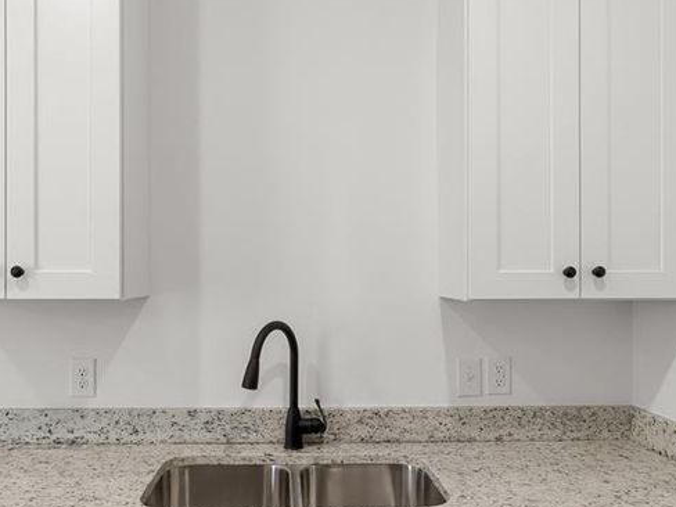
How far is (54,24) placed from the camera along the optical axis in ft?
5.86

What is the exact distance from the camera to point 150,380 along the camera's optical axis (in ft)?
6.93

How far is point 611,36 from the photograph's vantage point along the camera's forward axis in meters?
1.90

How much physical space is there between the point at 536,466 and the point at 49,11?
161cm

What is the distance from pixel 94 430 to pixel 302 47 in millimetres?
1224

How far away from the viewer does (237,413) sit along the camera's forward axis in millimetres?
2102

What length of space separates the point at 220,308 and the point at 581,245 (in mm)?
968

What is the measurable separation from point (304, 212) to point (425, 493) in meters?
0.83

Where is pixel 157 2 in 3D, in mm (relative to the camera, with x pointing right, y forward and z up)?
(-514, 2158, 711)

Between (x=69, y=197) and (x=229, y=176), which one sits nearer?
(x=69, y=197)

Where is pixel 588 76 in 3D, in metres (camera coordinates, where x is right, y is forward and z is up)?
(0.60, 1.89, 0.42)

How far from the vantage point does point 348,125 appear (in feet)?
7.17

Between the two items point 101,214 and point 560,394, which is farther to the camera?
point 560,394

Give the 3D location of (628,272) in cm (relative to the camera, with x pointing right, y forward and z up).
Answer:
(70, 188, -5)

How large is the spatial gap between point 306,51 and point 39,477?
1329mm

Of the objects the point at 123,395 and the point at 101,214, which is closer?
the point at 101,214

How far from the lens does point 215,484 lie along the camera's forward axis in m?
1.95

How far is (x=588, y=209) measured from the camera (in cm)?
188

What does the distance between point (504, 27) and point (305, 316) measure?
0.92 meters

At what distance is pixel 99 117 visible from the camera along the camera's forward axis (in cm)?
179

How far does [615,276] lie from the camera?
74.2 inches
